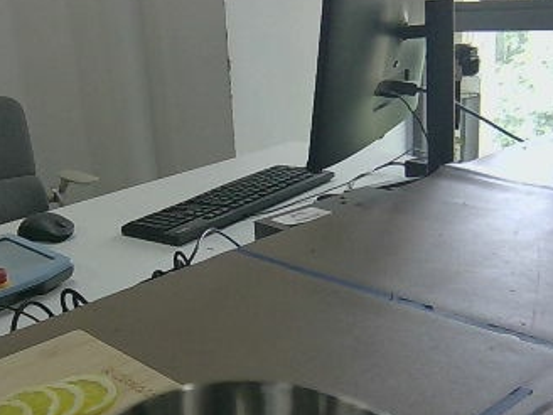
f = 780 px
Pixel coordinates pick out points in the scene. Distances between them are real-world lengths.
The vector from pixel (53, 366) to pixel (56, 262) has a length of 526 mm.
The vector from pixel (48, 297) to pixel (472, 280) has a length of 569 mm.
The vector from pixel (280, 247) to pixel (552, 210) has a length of 325 mm.
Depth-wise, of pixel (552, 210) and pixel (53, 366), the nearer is pixel (53, 366).
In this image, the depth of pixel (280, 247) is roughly 896 mm.
